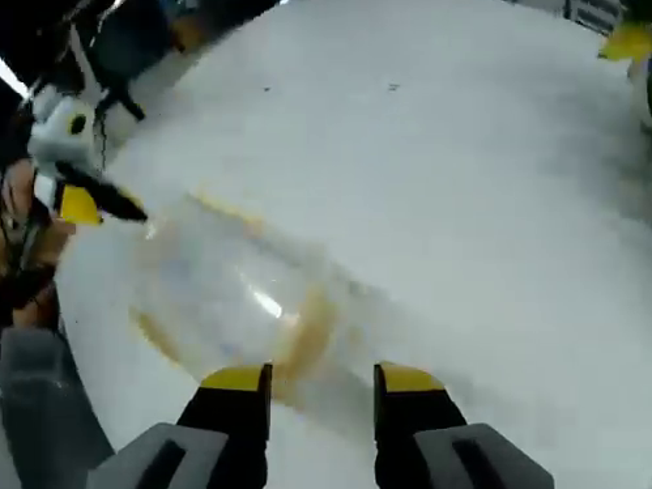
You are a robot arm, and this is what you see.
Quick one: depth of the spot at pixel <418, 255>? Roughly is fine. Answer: 22 centimeters
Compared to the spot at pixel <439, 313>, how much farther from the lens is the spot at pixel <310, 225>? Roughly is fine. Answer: 9 centimeters
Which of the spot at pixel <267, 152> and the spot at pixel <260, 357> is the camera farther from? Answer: The spot at pixel <267, 152>
